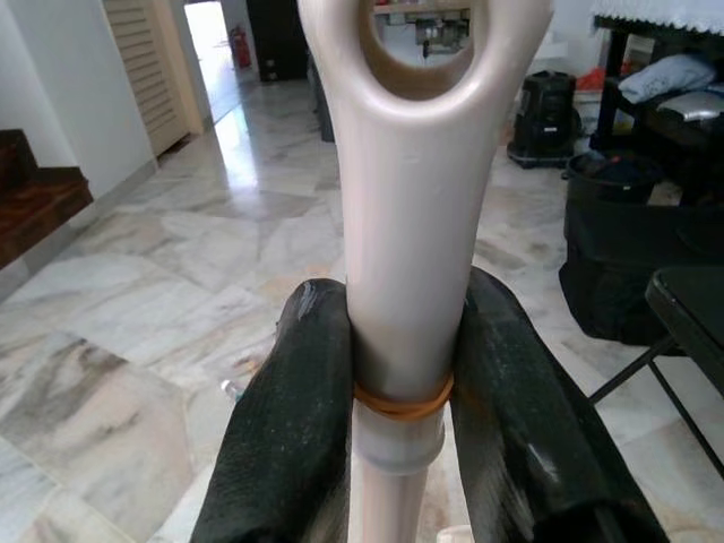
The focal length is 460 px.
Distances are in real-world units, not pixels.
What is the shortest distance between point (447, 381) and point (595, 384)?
108.2cm

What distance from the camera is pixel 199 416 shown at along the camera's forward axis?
1065mm

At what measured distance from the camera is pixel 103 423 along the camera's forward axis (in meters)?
1.065

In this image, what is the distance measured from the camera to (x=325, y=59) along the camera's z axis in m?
0.060

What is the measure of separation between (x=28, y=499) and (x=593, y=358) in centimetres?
125.3

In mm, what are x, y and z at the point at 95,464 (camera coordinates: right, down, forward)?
(-578, 411, 980)

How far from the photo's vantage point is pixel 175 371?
46.71 inches

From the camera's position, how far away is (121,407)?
3.607ft

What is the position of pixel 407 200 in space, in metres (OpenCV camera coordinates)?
(0.006, -0.010, 0.064)

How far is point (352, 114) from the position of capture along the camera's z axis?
61mm

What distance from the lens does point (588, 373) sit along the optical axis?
1.043 metres

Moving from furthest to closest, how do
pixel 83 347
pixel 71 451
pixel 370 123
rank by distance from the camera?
pixel 83 347, pixel 71 451, pixel 370 123

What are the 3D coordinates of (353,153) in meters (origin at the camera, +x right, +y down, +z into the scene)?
(-0.002, -0.016, 0.063)

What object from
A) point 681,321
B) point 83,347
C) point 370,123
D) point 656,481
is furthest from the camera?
point 83,347

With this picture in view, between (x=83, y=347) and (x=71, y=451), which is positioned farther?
(x=83, y=347)

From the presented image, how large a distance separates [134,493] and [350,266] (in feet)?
3.473

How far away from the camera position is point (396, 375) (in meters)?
0.080

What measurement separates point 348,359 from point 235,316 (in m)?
1.349

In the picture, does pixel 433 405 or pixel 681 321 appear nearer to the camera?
pixel 433 405

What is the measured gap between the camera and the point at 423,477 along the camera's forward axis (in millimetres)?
119

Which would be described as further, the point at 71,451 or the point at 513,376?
the point at 71,451

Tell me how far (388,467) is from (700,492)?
1.001 m
